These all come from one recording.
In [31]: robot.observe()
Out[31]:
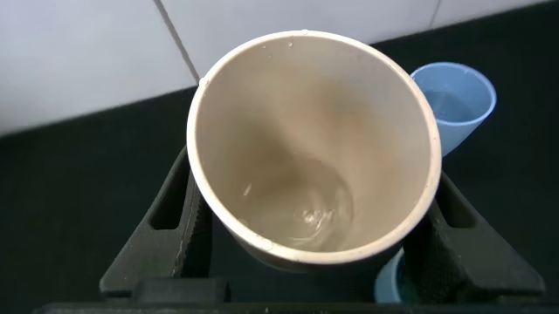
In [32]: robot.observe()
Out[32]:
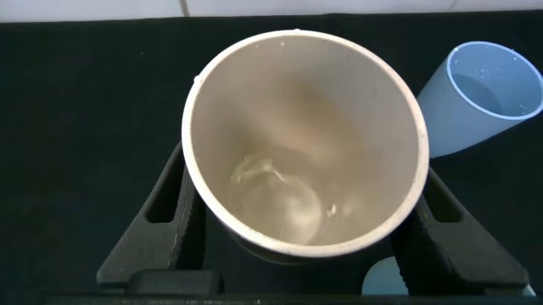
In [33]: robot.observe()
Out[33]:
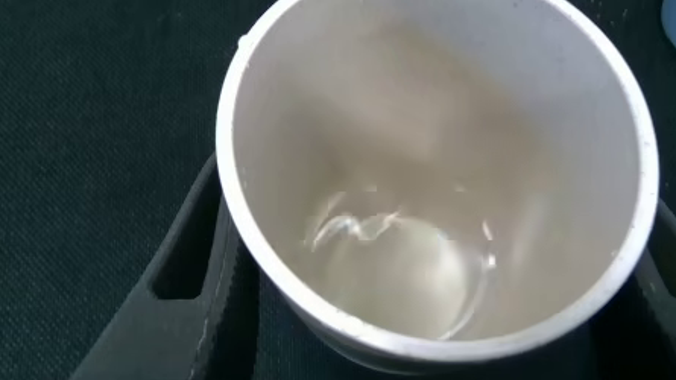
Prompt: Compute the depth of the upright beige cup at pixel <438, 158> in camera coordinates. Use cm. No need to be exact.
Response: The distance from the camera to the upright beige cup at pixel <438, 158> is 14 cm.

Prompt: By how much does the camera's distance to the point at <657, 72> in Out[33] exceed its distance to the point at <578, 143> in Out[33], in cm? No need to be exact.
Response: Depth-wise, the point at <657, 72> in Out[33] exceeds the point at <578, 143> in Out[33] by 10 cm.

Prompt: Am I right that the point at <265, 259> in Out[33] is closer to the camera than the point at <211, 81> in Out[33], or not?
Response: Yes

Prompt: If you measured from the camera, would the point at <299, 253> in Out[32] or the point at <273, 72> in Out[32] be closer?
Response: Between the point at <299, 253> in Out[32] and the point at <273, 72> in Out[32], the lens is nearest to the point at <299, 253> in Out[32].

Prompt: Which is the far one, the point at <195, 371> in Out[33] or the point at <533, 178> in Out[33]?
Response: For the point at <195, 371> in Out[33] versus the point at <533, 178> in Out[33], the deeper object is the point at <533, 178> in Out[33].

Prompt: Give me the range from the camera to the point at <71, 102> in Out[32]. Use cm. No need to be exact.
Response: Looking through the camera, the point at <71, 102> in Out[32] is about 31 cm away.

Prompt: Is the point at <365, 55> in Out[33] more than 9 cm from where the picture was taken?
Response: Yes

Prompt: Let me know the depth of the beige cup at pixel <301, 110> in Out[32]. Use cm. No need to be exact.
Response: The distance between the lens and the beige cup at pixel <301, 110> in Out[32] is 12 cm.

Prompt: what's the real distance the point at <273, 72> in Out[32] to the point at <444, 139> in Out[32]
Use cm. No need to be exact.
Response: A string stretched from the point at <273, 72> in Out[32] to the point at <444, 139> in Out[32] would measure 21 cm.

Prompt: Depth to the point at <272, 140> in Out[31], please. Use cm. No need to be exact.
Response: The distance between the lens and the point at <272, 140> in Out[31] is 13 cm.

